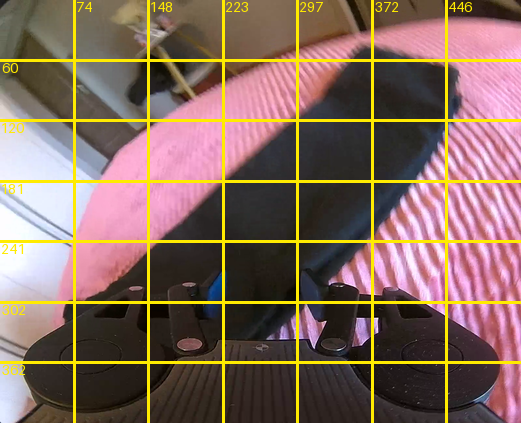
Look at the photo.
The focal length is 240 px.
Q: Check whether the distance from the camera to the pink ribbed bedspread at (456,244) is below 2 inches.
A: No.
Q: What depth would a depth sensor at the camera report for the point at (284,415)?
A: 1.4 inches or so.
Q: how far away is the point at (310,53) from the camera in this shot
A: 14.2 inches.
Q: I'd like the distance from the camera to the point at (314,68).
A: I'd say 12.9 inches.
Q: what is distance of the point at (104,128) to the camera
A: Looks like 89.7 inches.
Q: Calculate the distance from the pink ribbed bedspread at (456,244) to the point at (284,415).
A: It's about 7.0 inches.
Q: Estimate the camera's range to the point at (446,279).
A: Depth: 5.2 inches.
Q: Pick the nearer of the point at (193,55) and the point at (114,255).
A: The nearer one is the point at (114,255).
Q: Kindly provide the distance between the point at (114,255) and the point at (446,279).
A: Approximately 19.5 inches.
